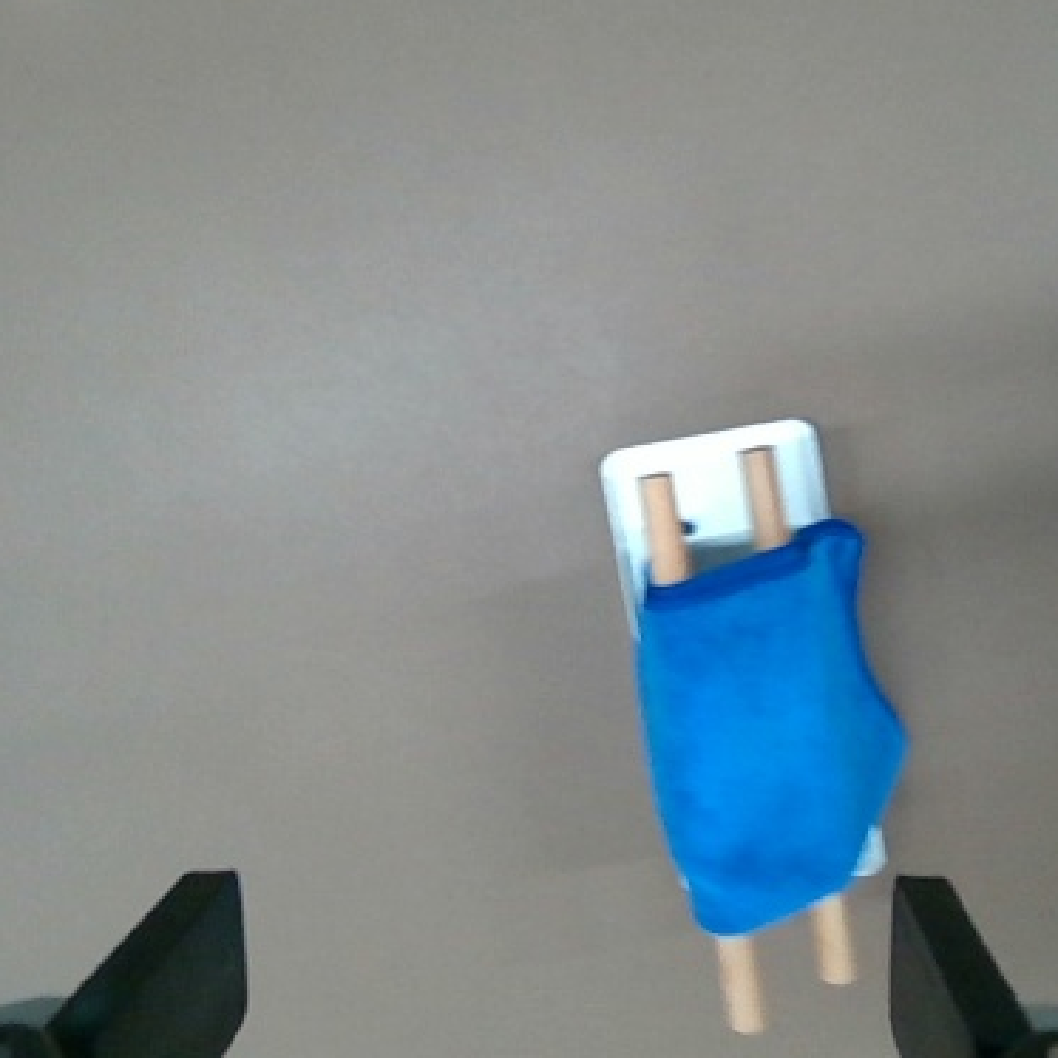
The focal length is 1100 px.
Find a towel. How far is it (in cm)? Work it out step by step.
Position in the image: (778, 747)
Edge pixels: (736, 562), (808, 903)
Span in pixels = √((808 − 736)² + (903 − 562)²) = 349 px
Physical span ≈ 14.7 cm
Distance from the camera = focal length × physical span ÷ span in pixels = 1100 × 14.7 ÷ 349 = 46.3 cm
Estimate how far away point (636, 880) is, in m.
0.597
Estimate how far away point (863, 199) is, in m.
0.535
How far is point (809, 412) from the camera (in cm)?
55.2
